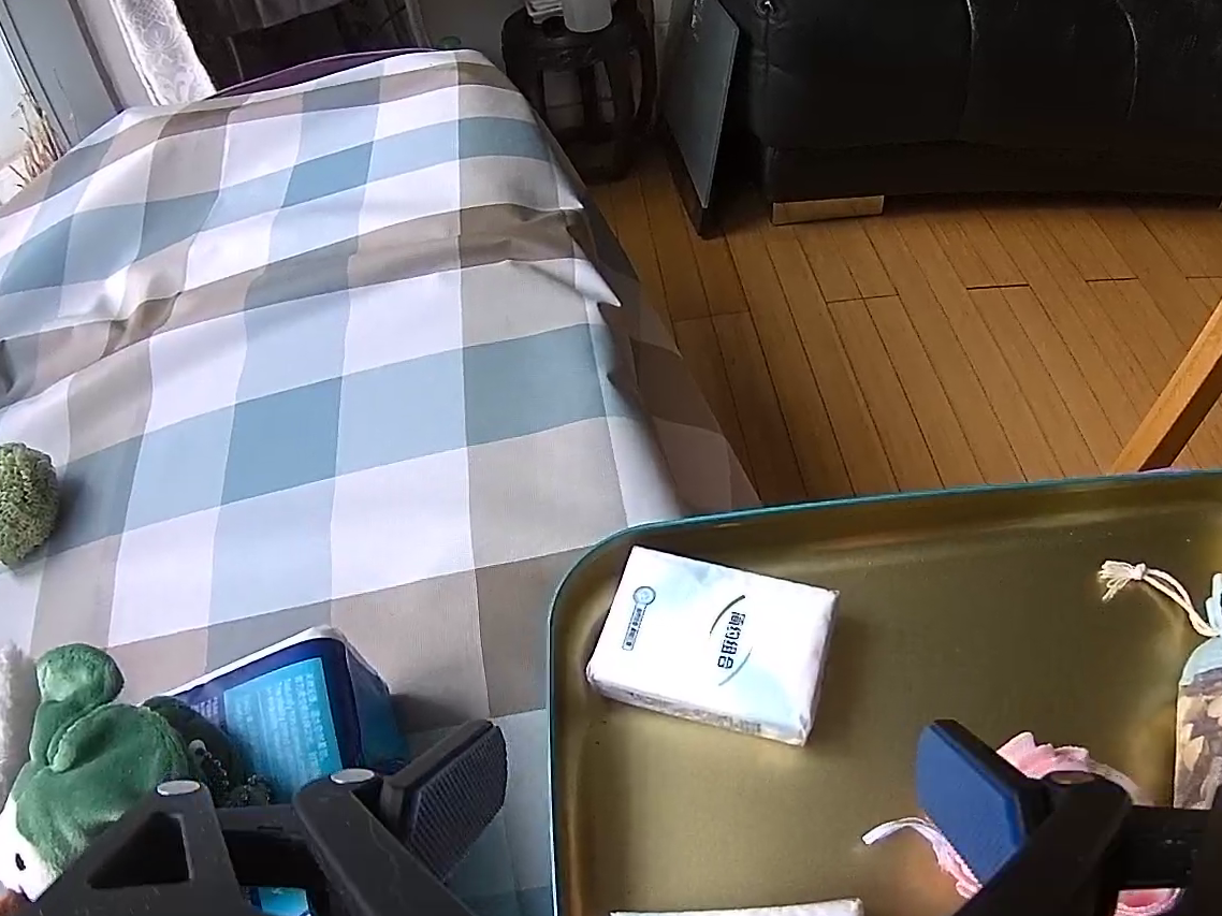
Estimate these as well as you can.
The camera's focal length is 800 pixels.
Measured from the camera, the green plush toy is 14.2 centimeters away.
The actual distance between the tissue pack at (x=714, y=644) and the checked cloth at (x=301, y=363) is close to 25.8 centimeters.
Width-wise, the tissue pack comes in at 7.0 centimeters.
